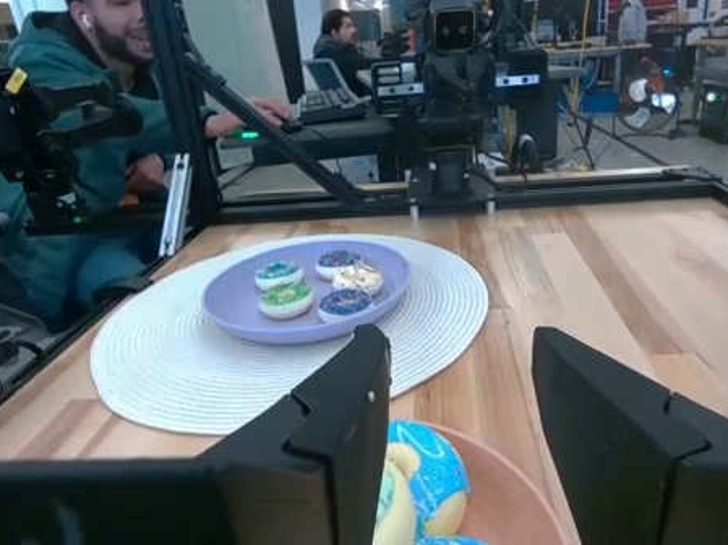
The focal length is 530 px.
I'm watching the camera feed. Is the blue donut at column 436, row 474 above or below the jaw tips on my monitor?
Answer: In the photo, the blue donut at column 436, row 474 is below the jaw tips.
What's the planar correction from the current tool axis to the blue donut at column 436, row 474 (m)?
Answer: It's 0.001 meters right and 0.134 meters down.
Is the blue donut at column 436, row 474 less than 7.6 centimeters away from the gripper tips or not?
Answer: no
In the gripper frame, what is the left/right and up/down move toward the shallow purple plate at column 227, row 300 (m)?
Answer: It's 0.185 meters left and 0.158 meters down.
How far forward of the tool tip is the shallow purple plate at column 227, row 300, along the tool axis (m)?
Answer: Still 0.354 meters.
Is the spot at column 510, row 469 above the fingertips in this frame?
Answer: No.
